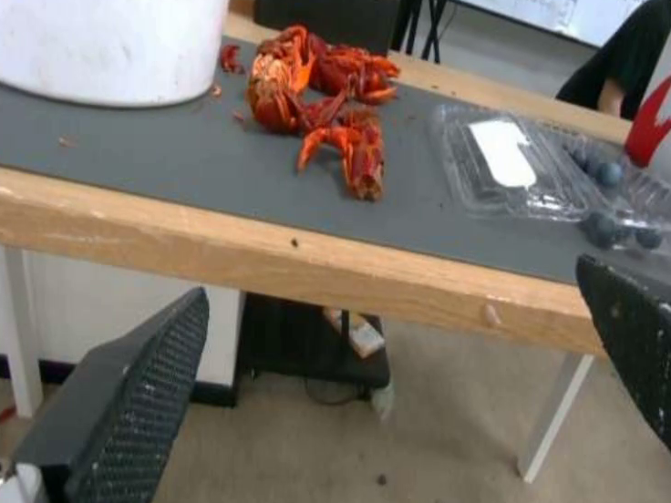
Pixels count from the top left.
Between point x=520, y=464 and point x=643, y=26, the one lying at greater depth is point x=643, y=26.
Between point x=130, y=483 and point x=244, y=272, the one lying at greater depth is point x=244, y=272.
Between point x=135, y=369 and point x=440, y=465, the one lying at greater depth is point x=440, y=465.
The range from the camera to point x=640, y=288 is 3.6 inches.
